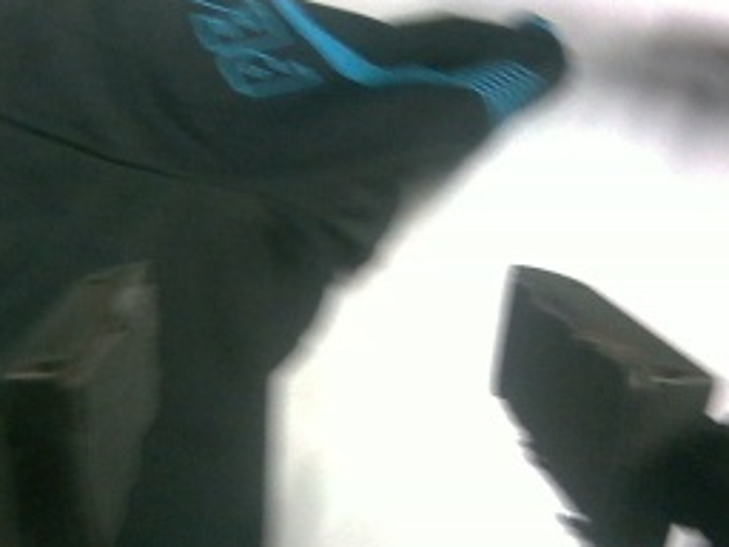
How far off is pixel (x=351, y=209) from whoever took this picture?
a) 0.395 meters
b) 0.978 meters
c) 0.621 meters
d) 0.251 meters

d

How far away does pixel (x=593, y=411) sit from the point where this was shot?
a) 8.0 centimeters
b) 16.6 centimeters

a

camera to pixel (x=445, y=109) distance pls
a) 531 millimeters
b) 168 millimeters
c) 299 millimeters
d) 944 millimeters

c

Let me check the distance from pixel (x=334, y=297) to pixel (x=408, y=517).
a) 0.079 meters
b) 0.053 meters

a

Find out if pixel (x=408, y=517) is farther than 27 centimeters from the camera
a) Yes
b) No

b

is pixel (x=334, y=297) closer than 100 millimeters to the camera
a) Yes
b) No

b

